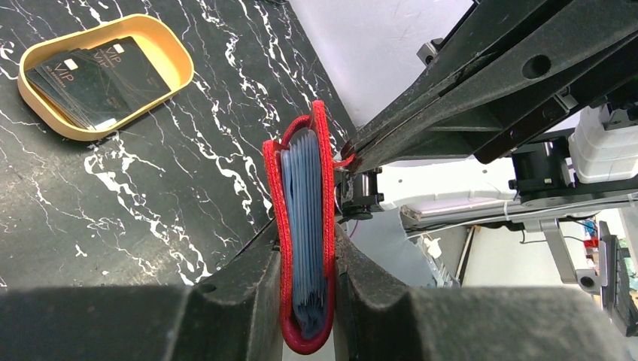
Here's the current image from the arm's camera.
Between the spot at pixel [163, 67] and the spot at pixel [327, 253], what's closest to the camera?
A) the spot at pixel [327, 253]
B) the spot at pixel [163, 67]
A)
